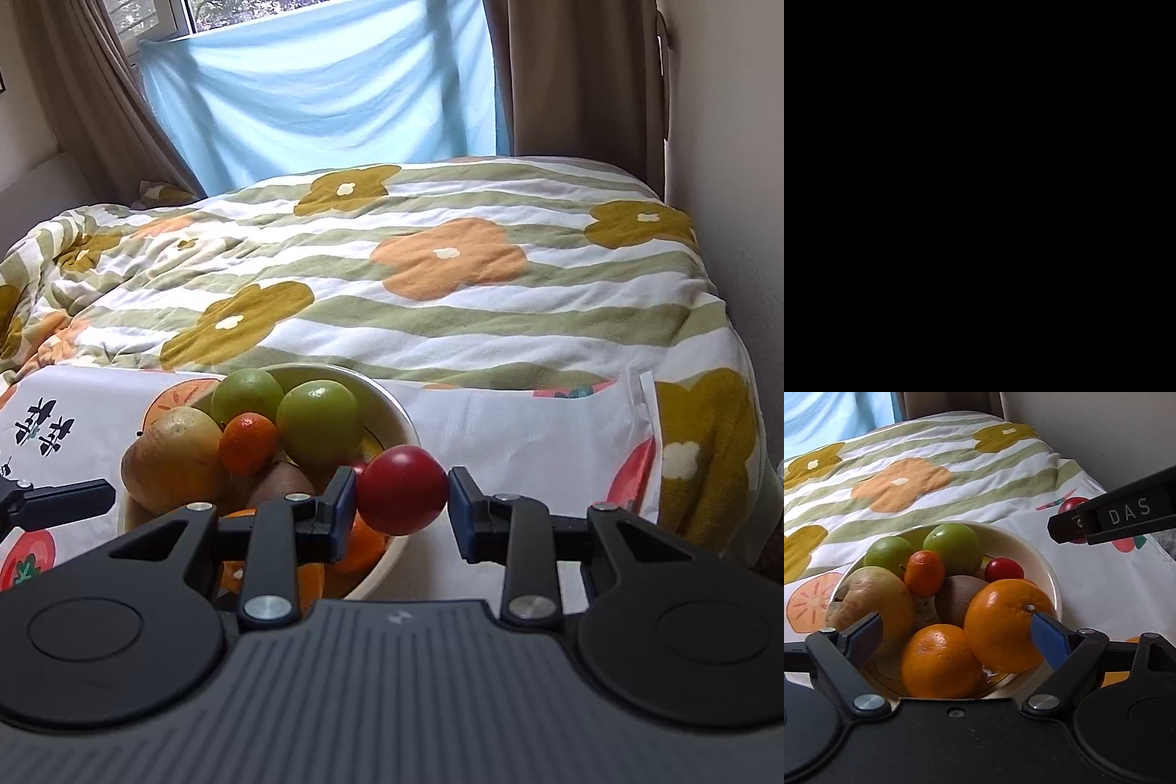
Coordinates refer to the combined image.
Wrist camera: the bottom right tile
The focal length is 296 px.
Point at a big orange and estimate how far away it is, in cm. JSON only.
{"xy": [1007, 624], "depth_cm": 16.7}
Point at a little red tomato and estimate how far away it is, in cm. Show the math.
Pixel: (1003, 568)
Edge pixels: (984, 571), (1021, 566)
Apparent size = sqrt((1021 - 984)^2 + (571 - 566)^2) = 37 px
True size ≈ 3.3 cm
Depth = focal length * true size / apparent size = 296 * 3.3 / 37 = 26.4 cm
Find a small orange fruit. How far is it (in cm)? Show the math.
Pixel: (926, 573)
Edge pixels: (919, 597), (931, 551)
Apparent size = sqrt((931 - 919)^2 + (597 - 551)^2) = 48 px
True size ≈ 3.8 cm
Depth = focal length * true size / apparent size = 296 * 3.8 / 48 = 23.4 cm
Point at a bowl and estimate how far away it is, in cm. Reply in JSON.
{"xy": [1037, 569], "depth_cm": 25.5}
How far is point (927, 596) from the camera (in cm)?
23.2
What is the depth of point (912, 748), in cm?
4.8
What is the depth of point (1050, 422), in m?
1.048
